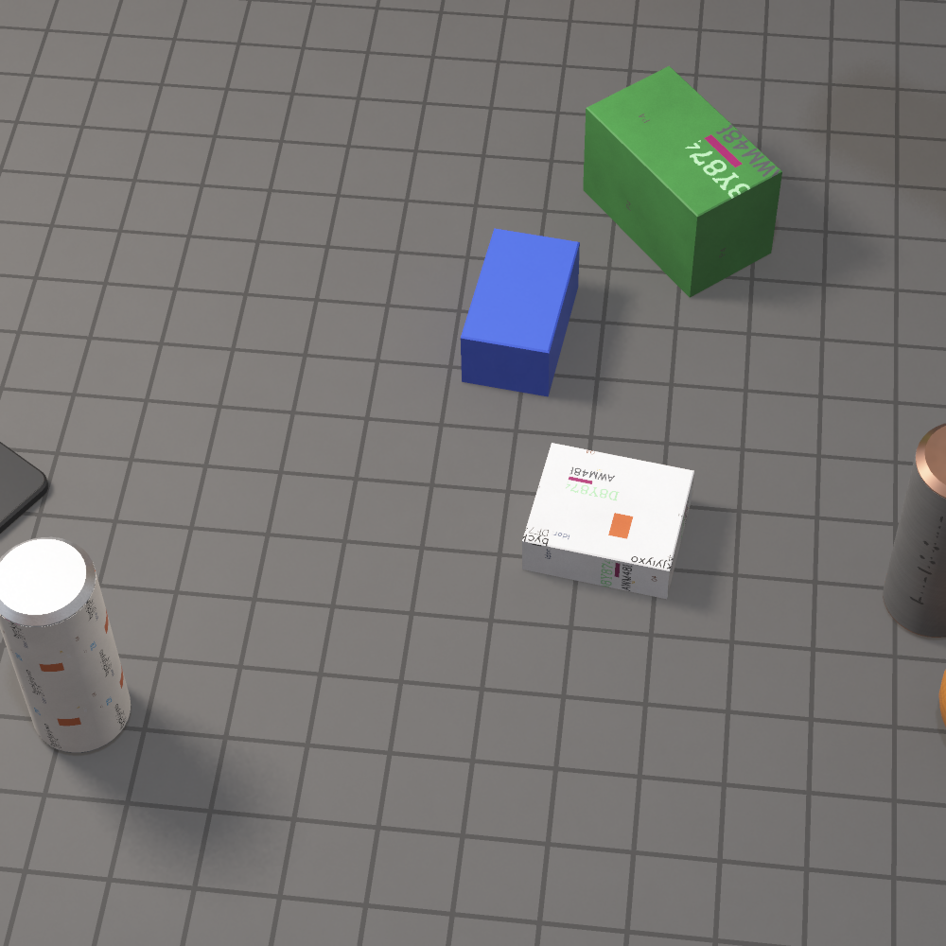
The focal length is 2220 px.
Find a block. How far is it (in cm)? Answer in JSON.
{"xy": [519, 312], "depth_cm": 131.5}
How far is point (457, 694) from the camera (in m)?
1.210
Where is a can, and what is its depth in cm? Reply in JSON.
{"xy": [62, 644], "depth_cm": 110.3}
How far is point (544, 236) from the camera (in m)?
1.351
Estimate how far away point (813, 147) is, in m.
1.452
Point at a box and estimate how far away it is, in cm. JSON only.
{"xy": [607, 520], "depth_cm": 124.1}
